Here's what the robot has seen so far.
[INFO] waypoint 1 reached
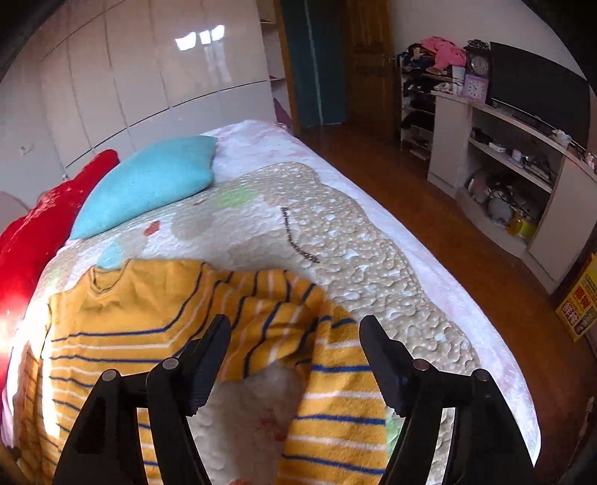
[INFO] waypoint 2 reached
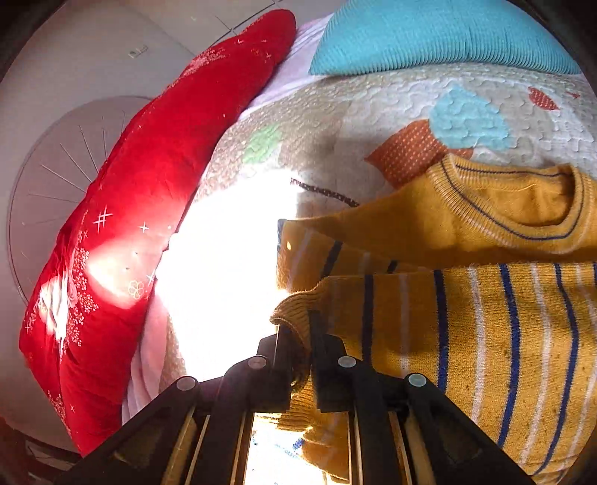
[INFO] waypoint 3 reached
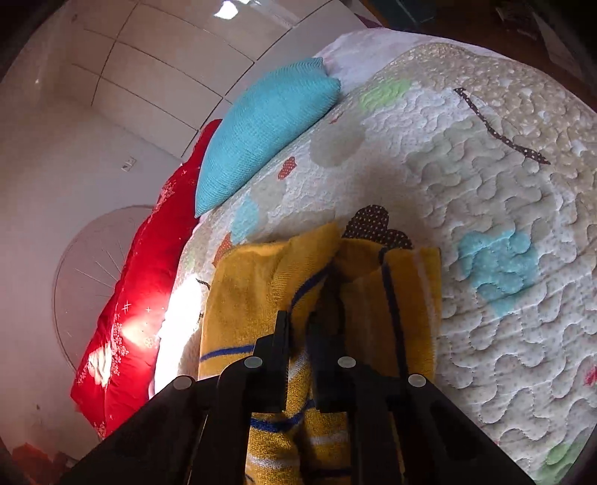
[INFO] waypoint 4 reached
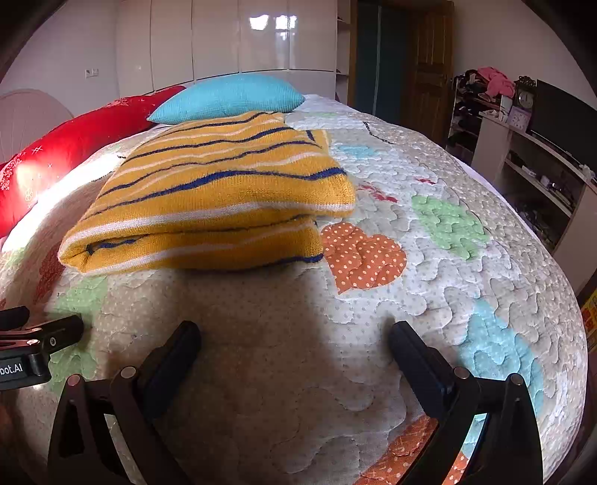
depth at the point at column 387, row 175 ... 23.0 cm
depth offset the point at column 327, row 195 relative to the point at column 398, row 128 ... -25.6 cm
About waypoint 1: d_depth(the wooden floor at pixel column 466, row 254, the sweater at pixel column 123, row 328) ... 69.3 cm
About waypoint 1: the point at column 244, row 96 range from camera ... 154.8 cm
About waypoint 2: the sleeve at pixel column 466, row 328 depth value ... 8.9 cm
